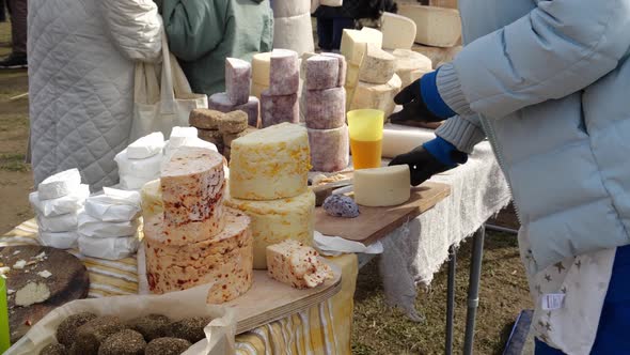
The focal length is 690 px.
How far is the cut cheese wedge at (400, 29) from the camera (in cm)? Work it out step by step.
Endpoints: (393, 13), (393, 50)
True size: about 20.4 cm
Size in the image = 50 - 13 = 37 px
Depth = focal length * true size / size in the image = 690 * 20.4 / 37 = 380.4 cm
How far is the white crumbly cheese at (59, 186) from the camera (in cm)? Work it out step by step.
Endpoints: (37, 192), (81, 177)
True size: about 11.9 cm
Size in the image = sqrt((81 - 37)^2 + (192 - 177)^2) = 46 px
Depth = focal length * true size / size in the image = 690 * 11.9 / 46 = 178.5 cm
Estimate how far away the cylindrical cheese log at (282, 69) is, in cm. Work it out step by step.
Endpoints: (285, 49), (282, 95)
True size: about 16.4 cm
Size in the image = sqrt((285 - 282)^2 + (95 - 49)^2) = 46 px
Depth = focal length * true size / size in the image = 690 * 16.4 / 46 = 246.0 cm
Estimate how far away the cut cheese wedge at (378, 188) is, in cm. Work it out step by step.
Endpoints: (353, 185), (410, 185)
True size: about 18.4 cm
Size in the image = 410 - 353 = 57 px
Depth = focal length * true size / size in the image = 690 * 18.4 / 57 = 222.7 cm
